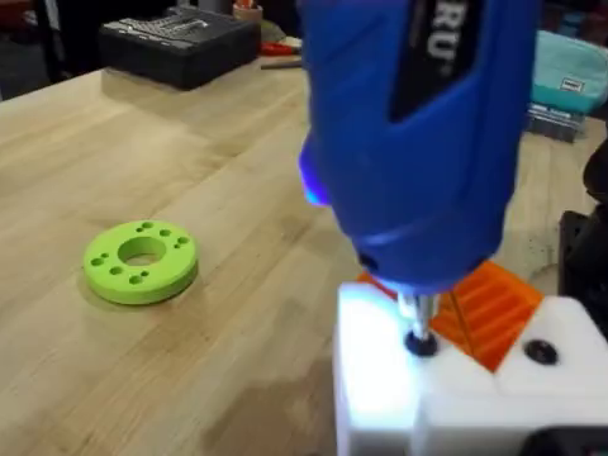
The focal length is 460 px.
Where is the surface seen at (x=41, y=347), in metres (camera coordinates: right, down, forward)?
(-0.183, 0.084, 0.327)

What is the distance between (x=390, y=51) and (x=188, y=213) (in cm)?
38.8

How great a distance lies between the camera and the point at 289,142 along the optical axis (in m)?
0.614

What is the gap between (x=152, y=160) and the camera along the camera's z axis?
1.773 feet

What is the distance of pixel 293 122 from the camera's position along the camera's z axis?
665mm

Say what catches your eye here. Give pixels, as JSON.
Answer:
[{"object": "white holder", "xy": [473, 388]}, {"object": "bright green ring disc", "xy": [141, 264]}, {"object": "dark screw", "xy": [419, 342]}]

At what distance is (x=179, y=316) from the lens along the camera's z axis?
361 millimetres

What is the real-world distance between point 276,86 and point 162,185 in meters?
0.342

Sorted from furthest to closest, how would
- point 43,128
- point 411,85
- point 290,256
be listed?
1. point 43,128
2. point 290,256
3. point 411,85

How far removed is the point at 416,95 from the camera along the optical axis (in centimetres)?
10.6

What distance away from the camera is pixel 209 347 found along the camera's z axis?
1.120 ft

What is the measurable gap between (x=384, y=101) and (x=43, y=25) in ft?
9.505

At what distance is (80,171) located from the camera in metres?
0.505

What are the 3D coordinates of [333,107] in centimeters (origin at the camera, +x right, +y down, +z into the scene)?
(0.8, -3.0, 11.6)

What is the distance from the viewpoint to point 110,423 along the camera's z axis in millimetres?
289

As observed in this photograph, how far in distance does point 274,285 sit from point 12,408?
0.655 ft

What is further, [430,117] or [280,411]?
[280,411]

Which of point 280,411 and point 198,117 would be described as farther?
point 198,117
